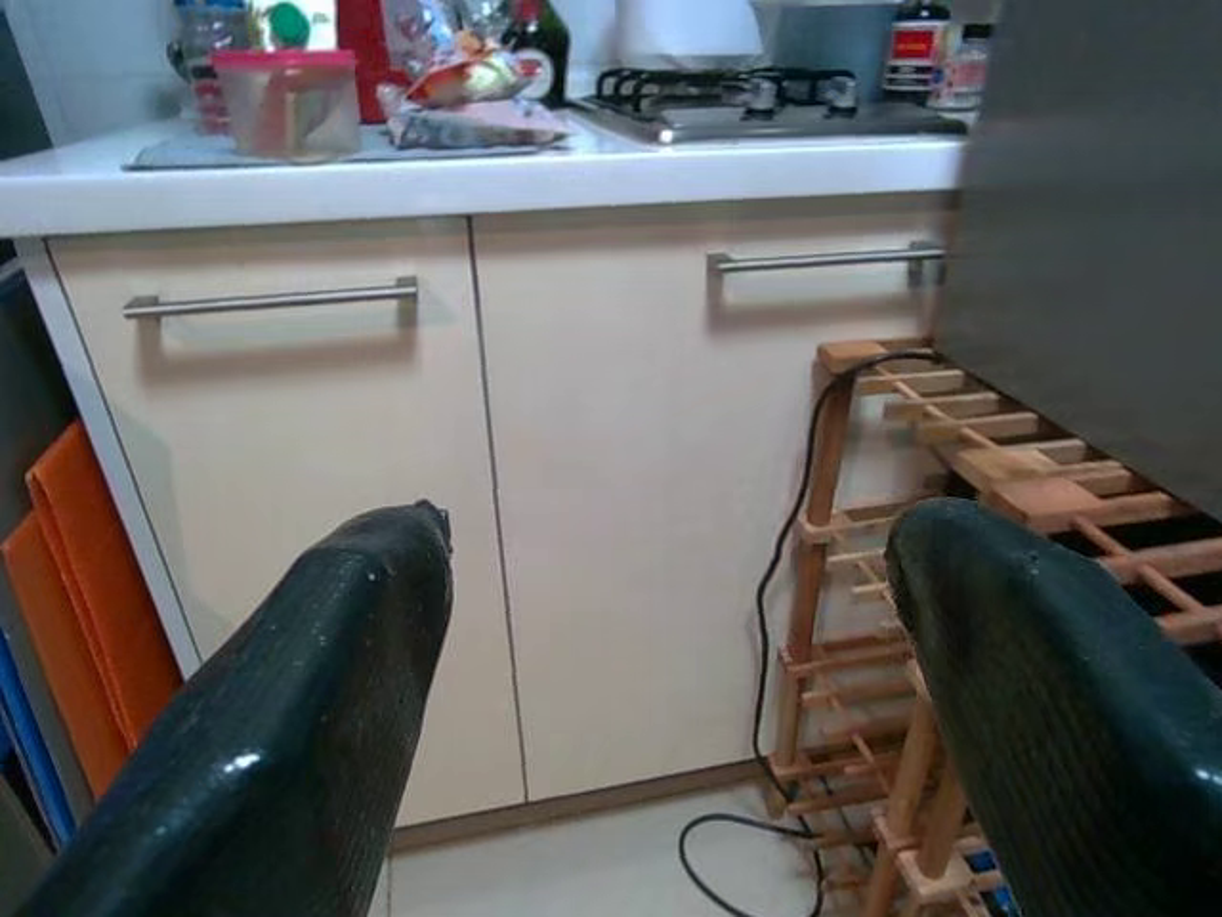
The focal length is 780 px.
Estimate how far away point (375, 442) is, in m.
0.642
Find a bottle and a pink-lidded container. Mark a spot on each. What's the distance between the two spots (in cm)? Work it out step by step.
Bottle: pixel (913, 52), depth ≈ 89.3 cm
Pink-lidded container: pixel (291, 100), depth ≈ 52.1 cm
Difference across the image ≈ 60.9 cm
Depth difference = 89.3 − 52.1 = 37.2 cm
Total distance = √(difference across the image² + depth difference²) = √(60.9² + 37.2²) = 71.4 cm
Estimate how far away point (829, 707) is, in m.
0.854
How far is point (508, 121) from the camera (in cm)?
57.8
